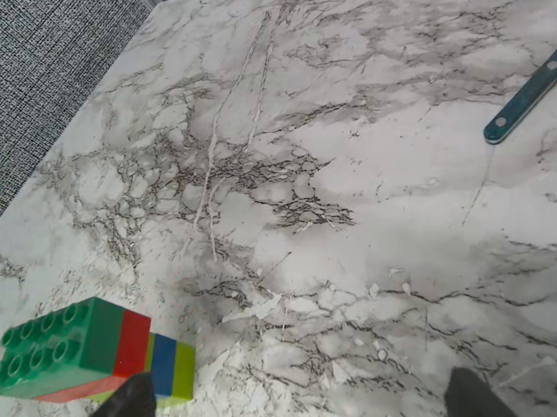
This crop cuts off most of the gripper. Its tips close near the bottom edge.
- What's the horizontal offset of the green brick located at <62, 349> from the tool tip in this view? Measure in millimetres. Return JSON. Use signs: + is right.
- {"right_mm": -111}
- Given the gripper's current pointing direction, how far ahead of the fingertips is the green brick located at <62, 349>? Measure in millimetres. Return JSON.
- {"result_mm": 56}
